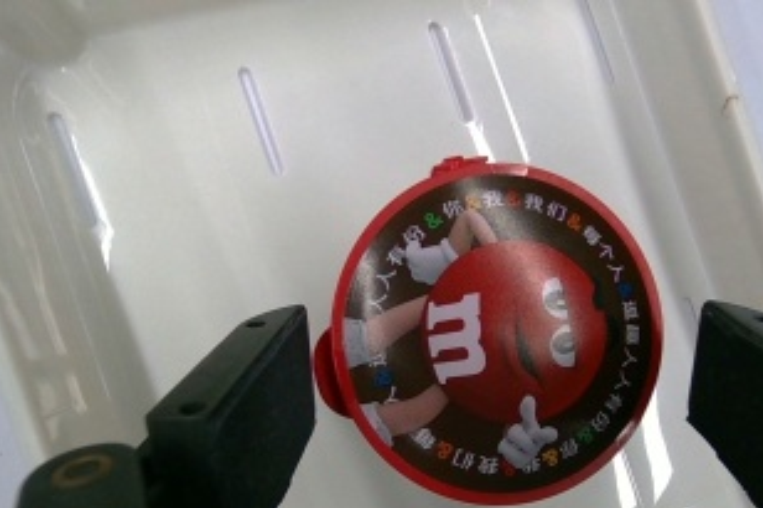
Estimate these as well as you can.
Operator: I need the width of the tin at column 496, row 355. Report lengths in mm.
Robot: 58 millimeters.
